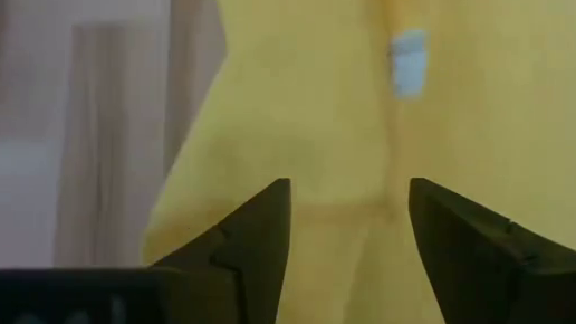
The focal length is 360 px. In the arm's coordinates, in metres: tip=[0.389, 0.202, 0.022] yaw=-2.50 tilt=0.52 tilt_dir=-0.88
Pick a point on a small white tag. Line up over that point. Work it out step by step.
Small white tag: pixel (410, 55)
Spot straight below the gripper: (344, 189)
Offset right in the picture ≈ 0.028 m
Offset up in the picture ≈ 0.054 m
Picture right, in the arm's axes = (cos(yaw), sin(yaw)) = (cos(-2.50), sin(-2.50)) = (-0.801, -0.598)
Picture up, in the arm's axes = (-sin(yaw), cos(yaw)) = (0.598, -0.801)
Move = offset right * picture right + offset up * picture up = 0.028 * (-0.801, -0.598) + 0.054 * (0.598, -0.801) = (0.010, -0.060) m
New position = tip + move = (0.389, 0.202) + (0.010, -0.060) = (0.399, 0.142) m
Distance to move = sqrt(0.010^2 + (-0.060)^2) = 0.061 m
Lined up before the move (within 0.02 m)? 0.061 >= 0.02, so no
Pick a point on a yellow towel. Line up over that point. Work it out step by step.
Yellow towel: pixel (534, 127)
Spot straight below the gripper: (344, 189)
Offset right in the picture ≈ 0.079 m
Offset up in the picture ≈ 0.025 m
Picture right, in the arm's axes = (cos(yaw), sin(yaw)) = (cos(-2.50), sin(-2.50)) = (-0.801, -0.598)
Picture up, in the arm's axes = (-sin(yaw), cos(yaw)) = (0.598, -0.801)
Move = offset right * picture right + offset up * picture up = 0.079 * (-0.801, -0.598) + 0.025 * (0.598, -0.801) = (-0.048, -0.067) m
New position = tip + move = (0.389, 0.202) + (-0.048, -0.067) = (0.341, 0.135) m
Distance to move = sqrt((-0.048)^2 + (-0.067)^2) = 0.082 m
Lined up before the move (within 0.02 m)? 0.082 >= 0.02, so no
